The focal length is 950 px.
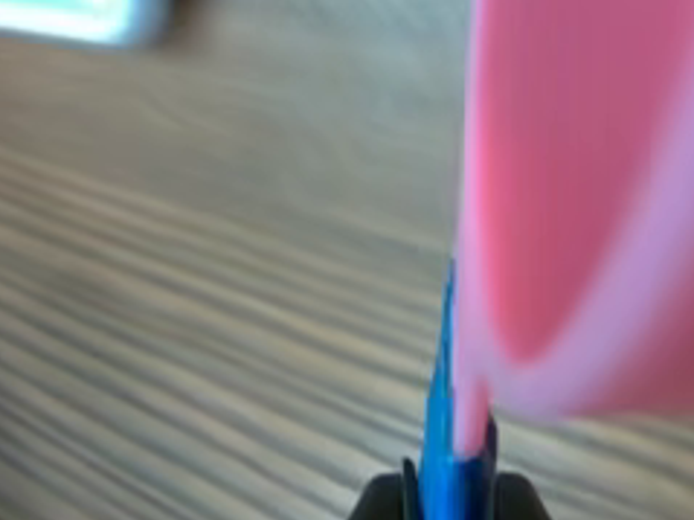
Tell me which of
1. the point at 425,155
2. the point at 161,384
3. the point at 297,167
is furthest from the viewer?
the point at 161,384

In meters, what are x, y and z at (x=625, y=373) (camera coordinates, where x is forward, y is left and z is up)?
(0.156, -0.047, -0.019)

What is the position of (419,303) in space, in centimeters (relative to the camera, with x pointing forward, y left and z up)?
(18.9, -1.5, -0.8)

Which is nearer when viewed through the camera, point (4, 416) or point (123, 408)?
point (123, 408)

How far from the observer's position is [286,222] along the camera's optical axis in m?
0.210

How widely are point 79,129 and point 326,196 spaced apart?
0.288ft

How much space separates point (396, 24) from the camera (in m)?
0.184

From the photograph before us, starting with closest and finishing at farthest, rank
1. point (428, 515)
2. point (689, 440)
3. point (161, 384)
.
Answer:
point (428, 515) → point (689, 440) → point (161, 384)

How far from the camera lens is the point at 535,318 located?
6.54 inches

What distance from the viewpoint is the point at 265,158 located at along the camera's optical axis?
0.212 m

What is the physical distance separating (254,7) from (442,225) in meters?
0.068

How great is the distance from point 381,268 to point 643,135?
0.065 m

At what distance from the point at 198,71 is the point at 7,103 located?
0.082m

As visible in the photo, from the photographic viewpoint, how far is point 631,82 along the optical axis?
148mm

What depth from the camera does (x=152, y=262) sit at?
0.242 metres

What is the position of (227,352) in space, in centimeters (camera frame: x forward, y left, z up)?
(22.8, 2.7, -2.1)

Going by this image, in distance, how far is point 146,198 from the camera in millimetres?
241

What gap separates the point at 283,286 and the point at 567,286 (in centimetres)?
7.4

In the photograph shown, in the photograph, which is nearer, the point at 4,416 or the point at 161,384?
the point at 161,384

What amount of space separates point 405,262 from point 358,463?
46 millimetres

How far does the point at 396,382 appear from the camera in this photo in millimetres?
195

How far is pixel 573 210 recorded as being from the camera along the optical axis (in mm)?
157

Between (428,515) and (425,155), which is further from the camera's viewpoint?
(425,155)
